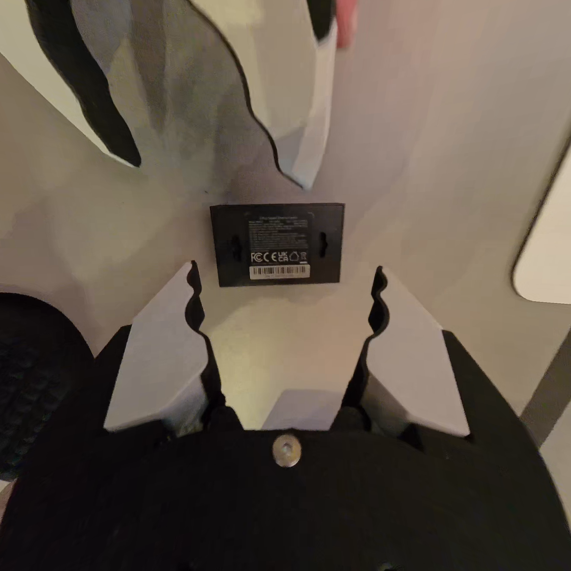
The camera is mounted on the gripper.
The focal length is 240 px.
Can you see whether the surface at <36, 330> or the surface at <197, 288> is farther from the camera?
Answer: The surface at <36, 330>.
Estimate the extra distance from the camera to the surface at <551, 204> compared with the surface at <16, 98>. (Unit: cm)
Answer: About 3.5 centimetres.
distance the surface at <197, 288> and the switch at <278, 235>
(Unit: cm)
Answer: About 6.1 centimetres.
How far are the surface at <264, 250> and the surface at <210, 288> from each other, in cm?
Answer: About 6.0 centimetres.
which one closer to camera, the surface at <470, 237> or the switch at <278, 235>?
Answer: The switch at <278, 235>.
